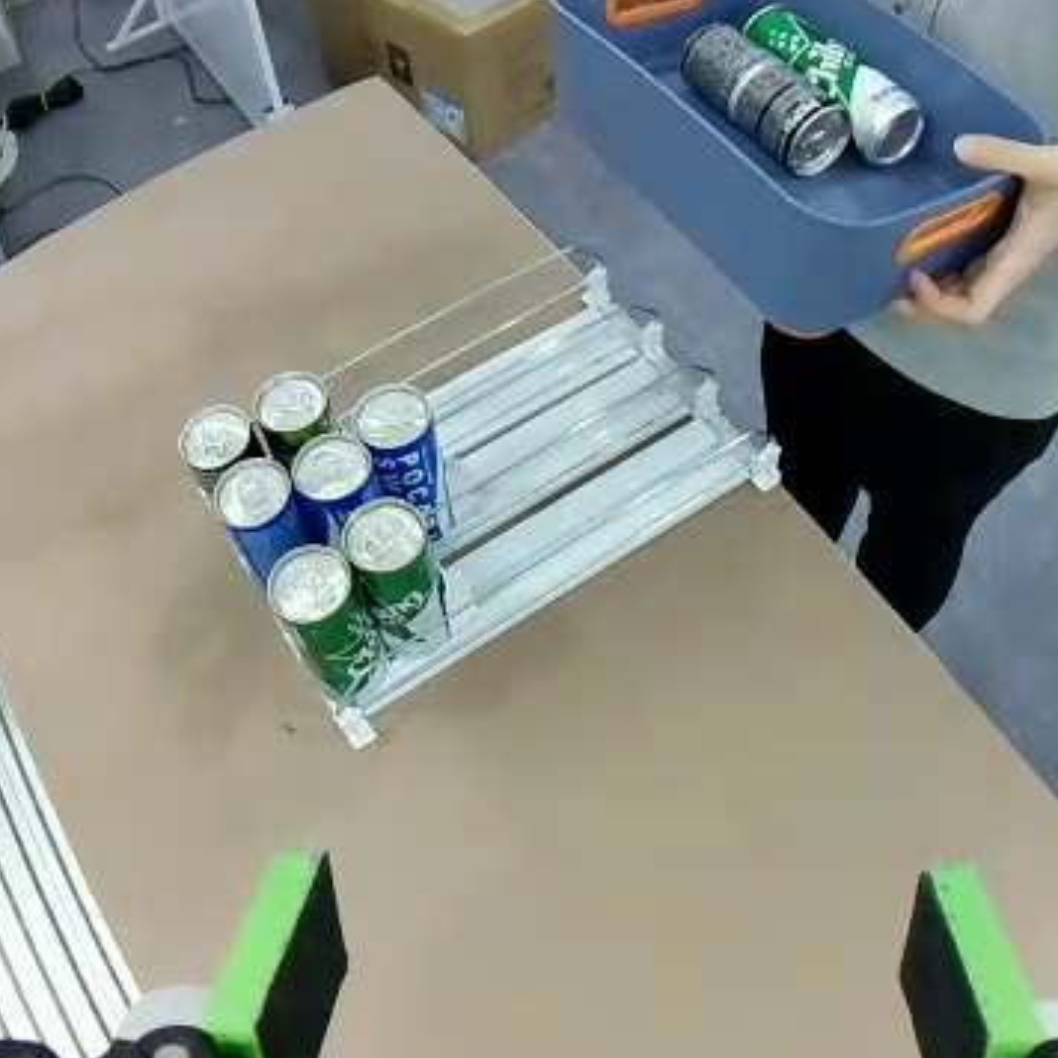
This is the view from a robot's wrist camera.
Hey, how wide's the green can at (319, 604)?
Options: 0.07 meters | 0.14 meters | 0.10 meters | 0.05 meters
=> 0.05 meters
Which of these two is further from the camera: the dark Pepsi can at (390, 414), the rack at (583, 441)?
Options: the rack | the dark Pepsi can
=> the rack
